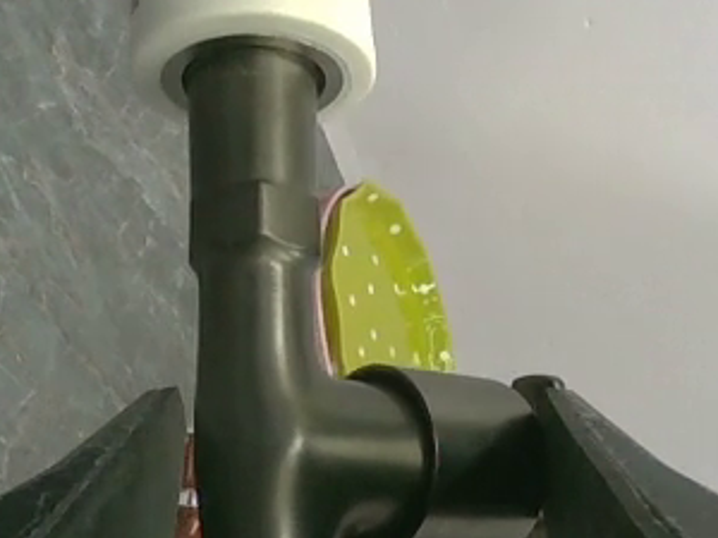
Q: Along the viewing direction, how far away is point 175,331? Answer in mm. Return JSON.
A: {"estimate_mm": 435}
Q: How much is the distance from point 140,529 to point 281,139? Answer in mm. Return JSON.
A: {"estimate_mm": 55}
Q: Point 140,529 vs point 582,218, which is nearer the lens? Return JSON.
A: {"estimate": "point 140,529"}
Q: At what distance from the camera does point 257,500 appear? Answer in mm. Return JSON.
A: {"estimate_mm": 115}
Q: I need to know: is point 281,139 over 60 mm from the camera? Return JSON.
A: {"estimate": true}
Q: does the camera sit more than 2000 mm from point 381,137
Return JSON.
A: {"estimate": false}
